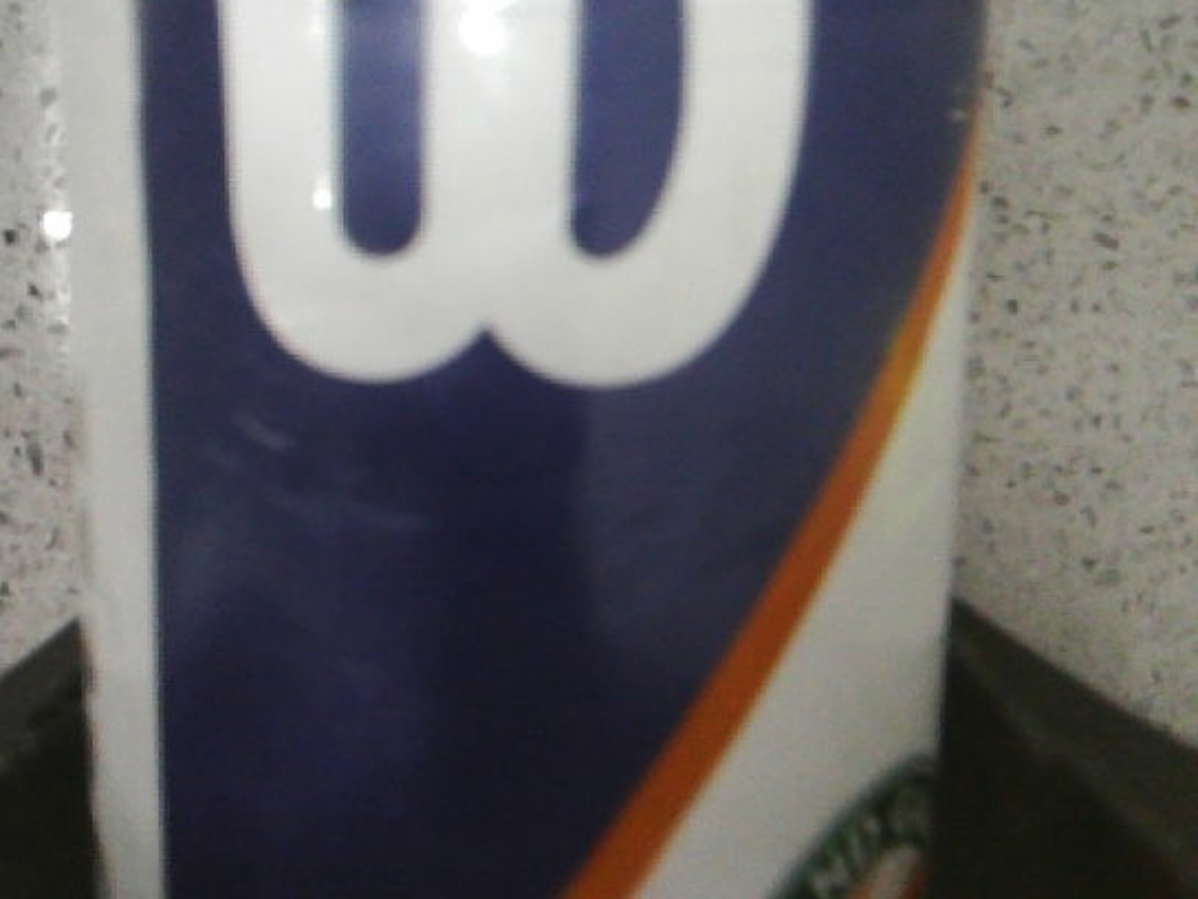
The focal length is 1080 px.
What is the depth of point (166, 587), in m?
0.075
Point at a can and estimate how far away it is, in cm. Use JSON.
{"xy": [525, 181], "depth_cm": 7.0}
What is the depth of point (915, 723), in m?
0.085
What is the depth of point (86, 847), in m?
0.088
